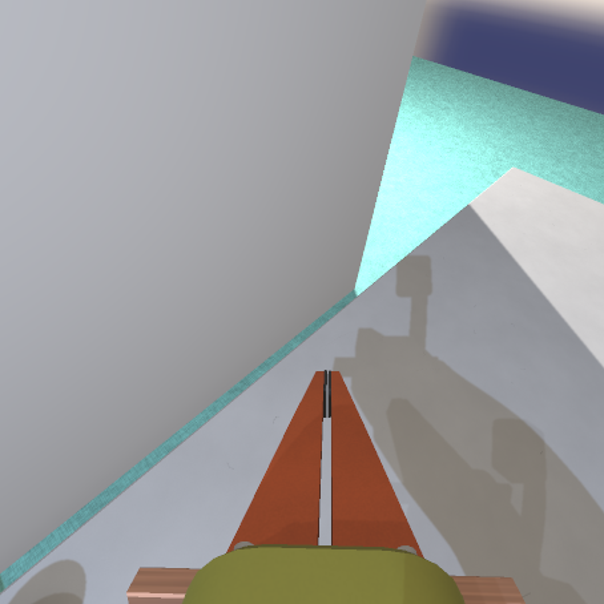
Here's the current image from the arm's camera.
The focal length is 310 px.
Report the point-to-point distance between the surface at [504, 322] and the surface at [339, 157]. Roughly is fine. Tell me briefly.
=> Approximately 505 mm.
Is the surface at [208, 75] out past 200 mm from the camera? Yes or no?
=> Yes.
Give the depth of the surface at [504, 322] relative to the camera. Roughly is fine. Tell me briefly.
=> 353 mm, roughly.
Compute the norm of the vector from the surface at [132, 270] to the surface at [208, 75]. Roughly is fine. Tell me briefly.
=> Around 292 mm.
